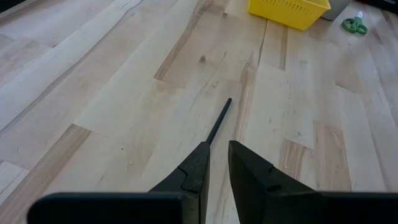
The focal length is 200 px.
Along the gripper's axis, how far is the brush at x=218, y=121 ahead of the jaws? roughly 12.1 cm
